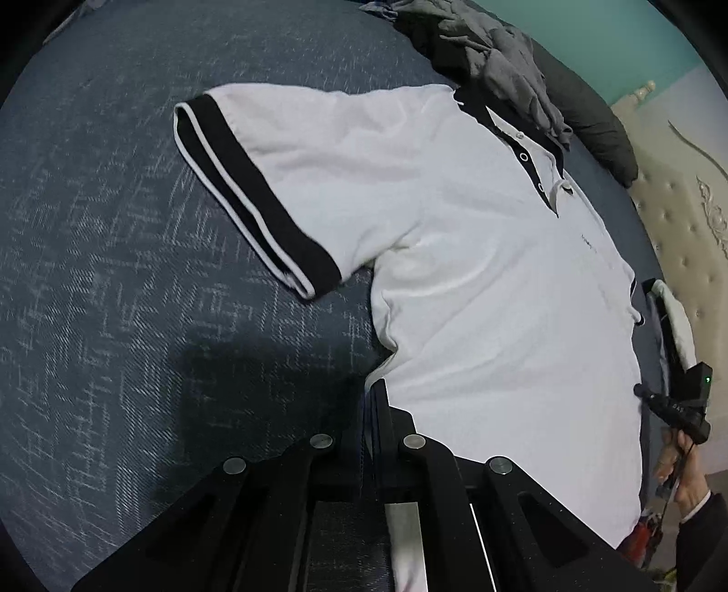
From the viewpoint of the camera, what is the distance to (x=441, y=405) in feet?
0.480

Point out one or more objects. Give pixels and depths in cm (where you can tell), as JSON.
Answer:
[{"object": "short sleeves", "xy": [254, 195], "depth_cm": 11.7}, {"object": "bed", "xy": [113, 273]}, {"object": "white polo shirt", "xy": [477, 282], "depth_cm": 16.7}, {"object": "beige tufted headboard", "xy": [678, 218]}, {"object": "crumpled grey garment", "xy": [496, 49]}, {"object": "black collar", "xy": [516, 123], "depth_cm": 30.3}]

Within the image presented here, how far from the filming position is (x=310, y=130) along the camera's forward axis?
0.134 meters

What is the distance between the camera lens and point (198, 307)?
10.4 centimetres

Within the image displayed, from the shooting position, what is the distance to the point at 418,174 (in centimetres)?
16.7

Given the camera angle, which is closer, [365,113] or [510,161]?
[365,113]

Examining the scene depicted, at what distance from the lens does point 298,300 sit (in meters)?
0.124

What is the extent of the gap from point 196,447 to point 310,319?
7.7 cm

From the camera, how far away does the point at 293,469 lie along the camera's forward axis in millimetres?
68

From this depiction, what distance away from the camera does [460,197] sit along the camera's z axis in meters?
0.181

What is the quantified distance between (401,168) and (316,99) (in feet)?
0.241

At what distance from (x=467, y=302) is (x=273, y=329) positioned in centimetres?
11.2

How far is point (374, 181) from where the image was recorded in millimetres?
148

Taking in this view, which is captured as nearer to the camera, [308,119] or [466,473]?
[466,473]

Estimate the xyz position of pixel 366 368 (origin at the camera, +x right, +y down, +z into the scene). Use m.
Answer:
(0.002, 0.028, 0.130)

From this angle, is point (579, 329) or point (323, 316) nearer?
point (323, 316)

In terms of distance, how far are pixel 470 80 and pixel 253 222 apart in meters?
0.390

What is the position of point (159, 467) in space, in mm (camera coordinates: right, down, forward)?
(-83, 65, 78)
